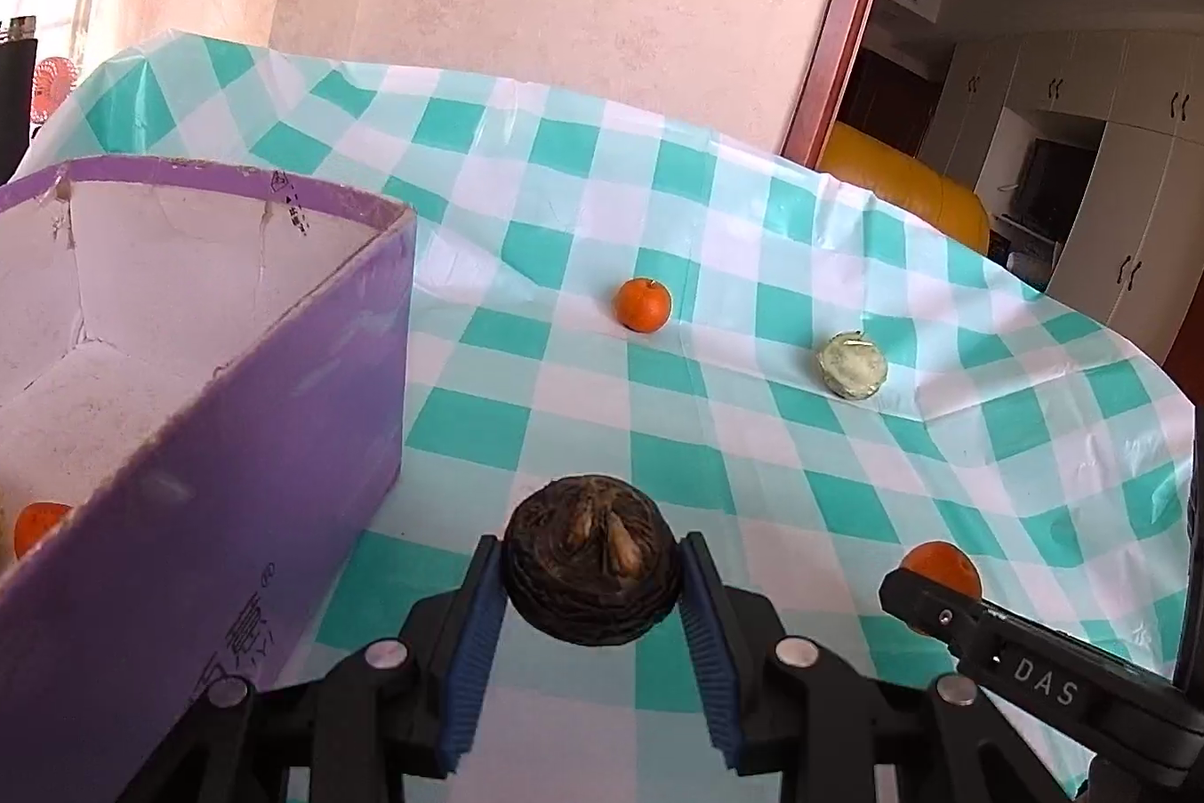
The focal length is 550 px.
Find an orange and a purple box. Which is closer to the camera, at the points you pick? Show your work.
Orange: at (643, 302), depth ~ 41.5 cm
Purple box: at (169, 350), depth ~ 23.1 cm
Compare the depths: 23.1 < 41.5
Closer: purple box
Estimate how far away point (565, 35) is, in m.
0.731
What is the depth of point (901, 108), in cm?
346.1
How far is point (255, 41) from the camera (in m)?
0.551
